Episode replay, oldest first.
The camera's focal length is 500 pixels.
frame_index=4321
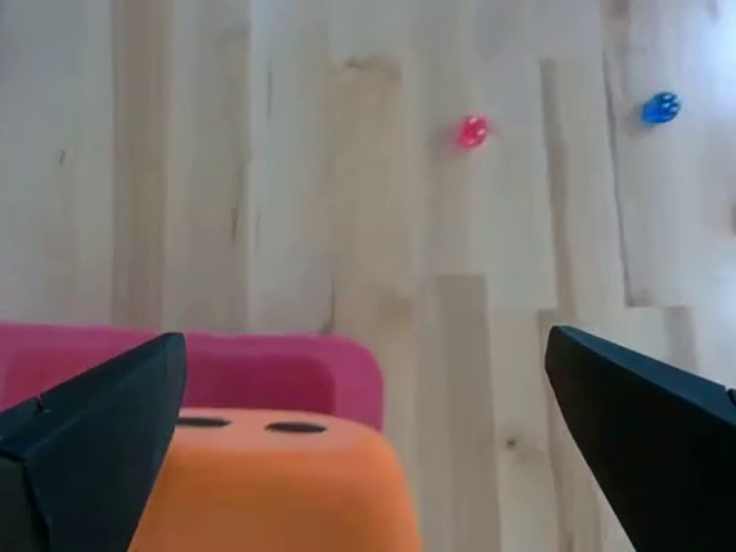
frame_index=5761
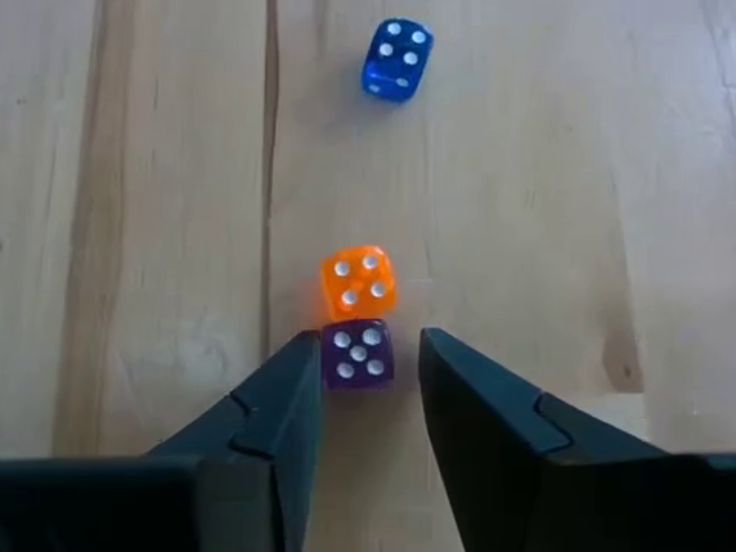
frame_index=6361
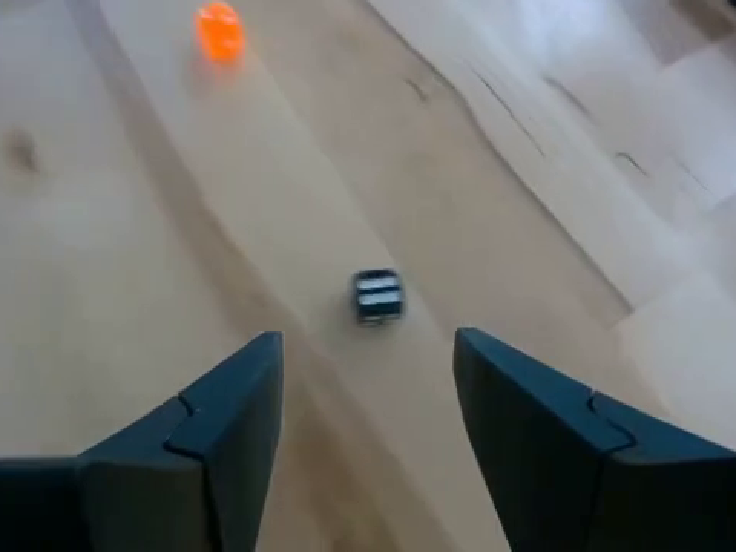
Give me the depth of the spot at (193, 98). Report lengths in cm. 17.9
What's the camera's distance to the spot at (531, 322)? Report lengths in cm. 16.0
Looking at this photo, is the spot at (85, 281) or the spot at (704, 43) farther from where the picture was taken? spot at (704, 43)
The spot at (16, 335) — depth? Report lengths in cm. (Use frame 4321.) 18.0
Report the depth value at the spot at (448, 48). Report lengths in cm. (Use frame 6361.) 19.7
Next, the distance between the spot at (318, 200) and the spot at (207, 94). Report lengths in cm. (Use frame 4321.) 8.6
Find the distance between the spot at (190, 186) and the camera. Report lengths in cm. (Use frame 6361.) 16.7
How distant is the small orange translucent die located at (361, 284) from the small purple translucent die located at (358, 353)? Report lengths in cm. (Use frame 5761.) 1.4
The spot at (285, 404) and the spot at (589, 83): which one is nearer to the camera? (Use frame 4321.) spot at (285, 404)
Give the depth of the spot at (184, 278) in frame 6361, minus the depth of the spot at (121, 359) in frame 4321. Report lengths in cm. 7.0
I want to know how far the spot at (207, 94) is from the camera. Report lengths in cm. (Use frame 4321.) 27.2
